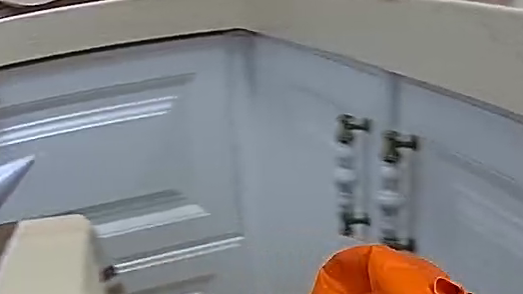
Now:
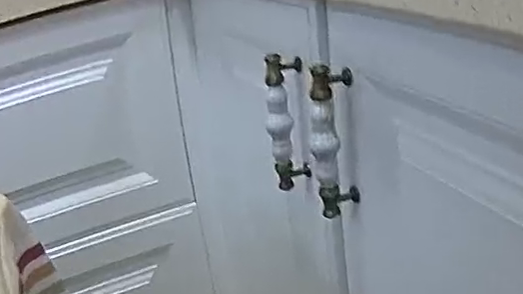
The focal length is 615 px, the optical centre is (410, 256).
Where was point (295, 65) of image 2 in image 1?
[365, 127]
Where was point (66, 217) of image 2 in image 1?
[120, 239]
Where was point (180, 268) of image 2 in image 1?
out of view
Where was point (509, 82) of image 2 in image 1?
out of view
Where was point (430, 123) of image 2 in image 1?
[489, 192]
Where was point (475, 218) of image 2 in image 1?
out of view
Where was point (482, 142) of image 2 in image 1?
out of view
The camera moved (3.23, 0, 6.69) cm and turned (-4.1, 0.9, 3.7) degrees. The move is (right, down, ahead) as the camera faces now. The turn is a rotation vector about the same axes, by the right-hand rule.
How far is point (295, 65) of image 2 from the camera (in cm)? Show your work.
Match in image 1: (365, 127)
Lens distortion: too large to triangulate
Estimated depth ≈ 46.3 cm
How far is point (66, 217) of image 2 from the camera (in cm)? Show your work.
Match in image 1: (120, 239)
Lens distortion: too large to triangulate
Estimated depth ≈ 74.3 cm
